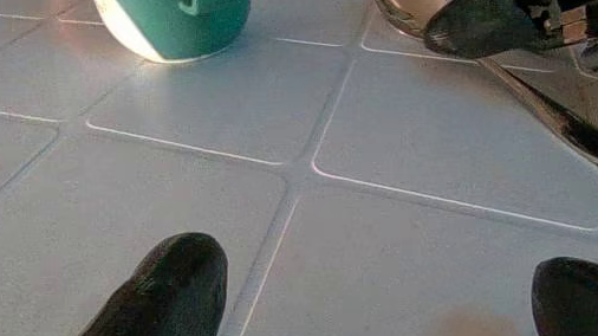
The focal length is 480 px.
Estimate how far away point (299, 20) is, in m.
0.280
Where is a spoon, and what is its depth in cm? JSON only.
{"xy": [407, 0], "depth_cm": 24.6}
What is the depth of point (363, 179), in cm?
16.8
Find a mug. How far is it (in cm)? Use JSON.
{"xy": [175, 7], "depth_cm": 21.5}
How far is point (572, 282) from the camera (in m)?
0.087
